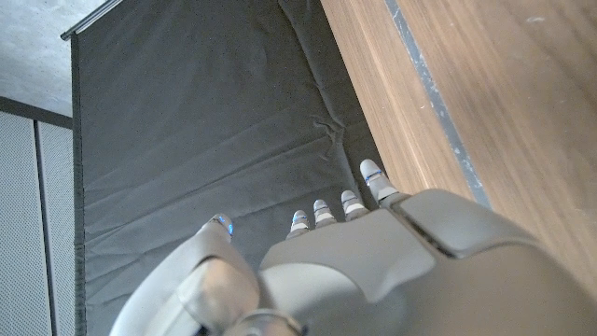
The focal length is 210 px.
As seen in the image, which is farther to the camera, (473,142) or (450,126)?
(450,126)

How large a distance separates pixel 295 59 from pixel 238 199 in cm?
35.7

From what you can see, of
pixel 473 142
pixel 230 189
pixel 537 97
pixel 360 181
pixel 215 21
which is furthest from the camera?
pixel 215 21

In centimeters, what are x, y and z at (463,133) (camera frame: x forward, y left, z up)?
(18.6, -15.2, 3.4)

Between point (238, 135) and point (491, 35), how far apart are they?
483 mm

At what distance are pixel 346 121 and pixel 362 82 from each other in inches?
3.43

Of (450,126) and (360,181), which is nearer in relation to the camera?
(450,126)

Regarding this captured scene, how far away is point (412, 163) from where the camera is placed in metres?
0.31

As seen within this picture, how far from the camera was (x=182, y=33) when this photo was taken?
63.8 cm

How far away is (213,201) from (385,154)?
41.0cm

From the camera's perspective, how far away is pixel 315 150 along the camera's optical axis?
19.06 inches

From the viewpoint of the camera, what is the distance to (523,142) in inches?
5.32

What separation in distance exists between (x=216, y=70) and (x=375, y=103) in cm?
44.5

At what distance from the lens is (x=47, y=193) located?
104.3 centimetres

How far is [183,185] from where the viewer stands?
54.2 centimetres

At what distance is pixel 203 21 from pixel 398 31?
0.62 m

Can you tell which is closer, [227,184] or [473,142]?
[473,142]

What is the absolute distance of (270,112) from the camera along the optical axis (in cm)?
52.6

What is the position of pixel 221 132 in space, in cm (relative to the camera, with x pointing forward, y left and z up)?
(54.6, 19.1, 10.1)

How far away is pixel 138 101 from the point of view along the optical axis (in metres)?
0.63

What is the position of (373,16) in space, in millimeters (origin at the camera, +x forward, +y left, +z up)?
(282, -108, 196)

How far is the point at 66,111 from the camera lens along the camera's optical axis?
3.920 ft

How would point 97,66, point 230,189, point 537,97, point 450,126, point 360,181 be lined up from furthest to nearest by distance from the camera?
point 97,66, point 230,189, point 360,181, point 450,126, point 537,97
